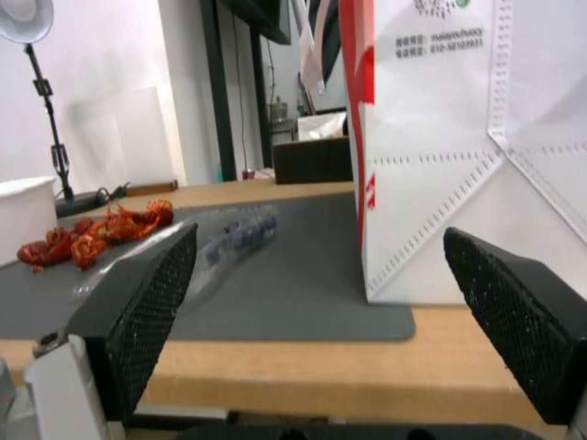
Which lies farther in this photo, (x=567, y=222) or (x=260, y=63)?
(x=260, y=63)

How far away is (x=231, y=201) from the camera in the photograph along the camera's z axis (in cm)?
67.6

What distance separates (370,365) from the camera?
212 millimetres

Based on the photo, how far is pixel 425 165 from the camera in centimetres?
22.8

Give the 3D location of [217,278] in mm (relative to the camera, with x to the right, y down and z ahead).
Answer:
(-91, 49, 350)

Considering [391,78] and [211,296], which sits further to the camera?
[211,296]

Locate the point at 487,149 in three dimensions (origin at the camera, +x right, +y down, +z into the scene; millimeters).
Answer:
(142, -41, 215)

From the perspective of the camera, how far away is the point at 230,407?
22.4cm

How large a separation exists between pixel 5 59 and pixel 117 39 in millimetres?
386

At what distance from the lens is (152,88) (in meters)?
0.836

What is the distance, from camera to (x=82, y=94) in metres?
0.914

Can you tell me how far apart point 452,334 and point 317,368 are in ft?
0.349

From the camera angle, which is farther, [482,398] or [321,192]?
[321,192]

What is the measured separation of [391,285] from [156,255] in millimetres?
212

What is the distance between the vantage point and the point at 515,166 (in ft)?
0.701

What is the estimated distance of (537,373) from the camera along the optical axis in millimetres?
77

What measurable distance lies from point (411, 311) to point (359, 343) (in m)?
0.056

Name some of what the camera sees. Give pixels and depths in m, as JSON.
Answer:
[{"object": "takeout container", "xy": [24, 217], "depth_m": 0.492}]
